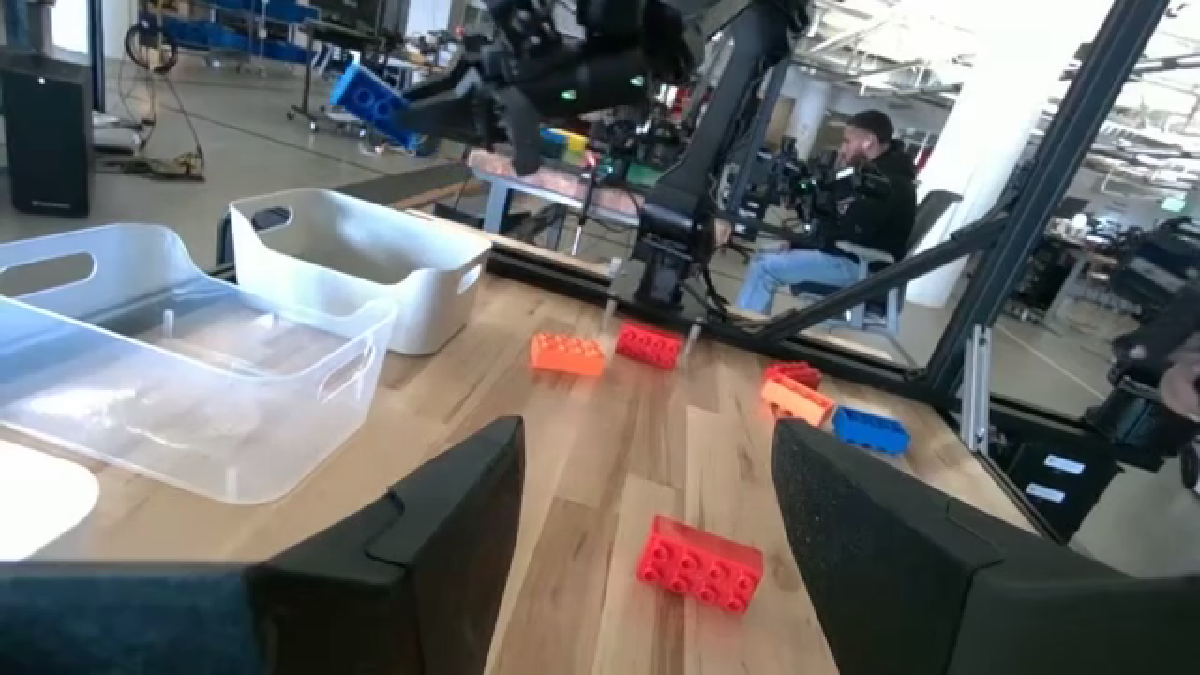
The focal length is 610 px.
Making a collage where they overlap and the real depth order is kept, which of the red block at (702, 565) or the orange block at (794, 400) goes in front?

the red block

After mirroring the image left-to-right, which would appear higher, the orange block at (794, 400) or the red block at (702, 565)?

the orange block

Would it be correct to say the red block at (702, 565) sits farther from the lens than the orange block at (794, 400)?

no

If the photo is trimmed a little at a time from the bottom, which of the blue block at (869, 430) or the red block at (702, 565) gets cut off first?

the red block

